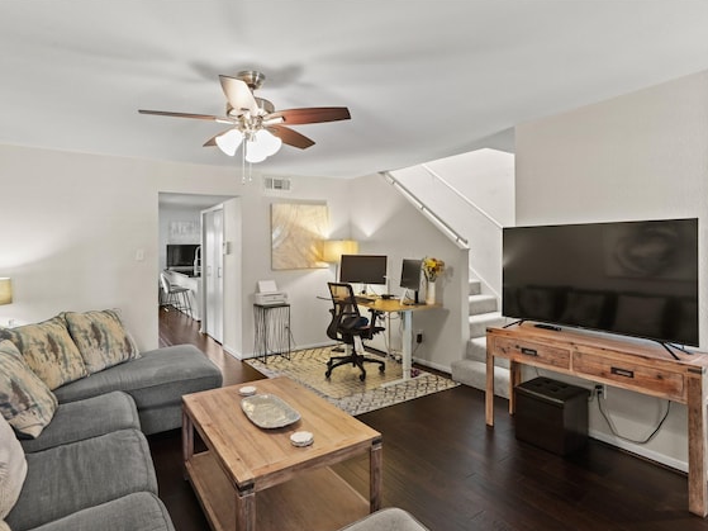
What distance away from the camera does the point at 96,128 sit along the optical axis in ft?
10.7

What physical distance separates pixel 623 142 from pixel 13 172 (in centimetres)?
512

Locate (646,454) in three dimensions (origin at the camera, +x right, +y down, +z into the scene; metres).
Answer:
(1.94, 1.25, 2.63)

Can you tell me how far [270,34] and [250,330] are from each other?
3.91 meters

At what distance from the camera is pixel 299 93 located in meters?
2.59

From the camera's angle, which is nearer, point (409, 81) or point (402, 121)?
point (409, 81)

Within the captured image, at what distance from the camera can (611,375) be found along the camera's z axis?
95.2 inches

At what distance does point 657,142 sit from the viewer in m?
2.53

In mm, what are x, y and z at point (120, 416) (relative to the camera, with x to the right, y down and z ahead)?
(-1343, 868, 2292)

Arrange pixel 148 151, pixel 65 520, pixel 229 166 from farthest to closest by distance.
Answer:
pixel 229 166 > pixel 148 151 > pixel 65 520

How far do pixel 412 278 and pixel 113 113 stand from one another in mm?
3213

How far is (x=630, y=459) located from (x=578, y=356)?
2.59ft

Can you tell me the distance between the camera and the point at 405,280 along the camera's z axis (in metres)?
4.66

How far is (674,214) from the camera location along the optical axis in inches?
97.5

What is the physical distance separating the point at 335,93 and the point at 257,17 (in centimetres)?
89

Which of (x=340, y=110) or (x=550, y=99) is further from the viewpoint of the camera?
(x=550, y=99)

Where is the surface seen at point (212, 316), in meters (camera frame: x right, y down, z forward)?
(-2.31, 0.82, 6.47)

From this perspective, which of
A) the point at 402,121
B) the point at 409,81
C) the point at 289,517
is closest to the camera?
the point at 289,517

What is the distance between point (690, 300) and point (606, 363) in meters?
0.57

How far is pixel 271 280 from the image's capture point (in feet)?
17.3

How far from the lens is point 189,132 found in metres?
3.40

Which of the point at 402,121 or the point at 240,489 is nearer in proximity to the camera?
the point at 240,489

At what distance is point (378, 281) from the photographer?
500 centimetres
